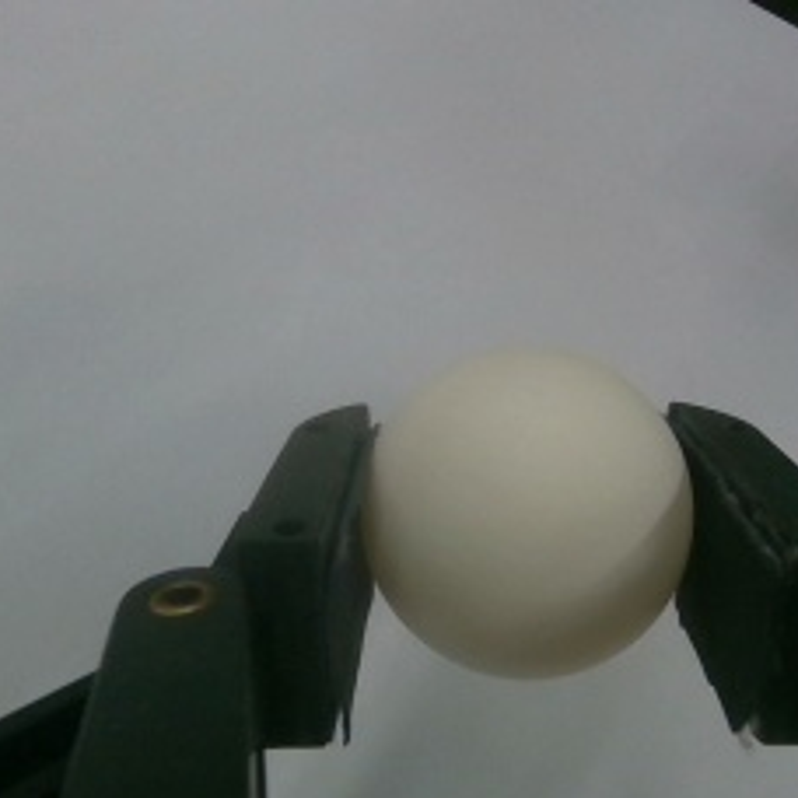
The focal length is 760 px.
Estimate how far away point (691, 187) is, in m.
0.312
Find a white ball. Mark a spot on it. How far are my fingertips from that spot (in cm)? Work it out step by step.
Where the fingertips would meet: at (509, 471), depth ~ 11.4 cm
White ball: at (530, 488), depth ~ 7.0 cm
Forward = object depth - fingertip depth = 7.0 - 11.4 = -4.4 cm
Right of the fingertips ~ -0.2 cm
Down from the fingertips ~ -0.1 cm
Straight-line distance = sqrt(forward**2 + right**2 + down**2) = sqrt((-4.4)**2 + (-0.2)**2 + (-0.1)**2) = 4.4 cm
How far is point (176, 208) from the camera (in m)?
0.231
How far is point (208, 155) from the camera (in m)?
0.248
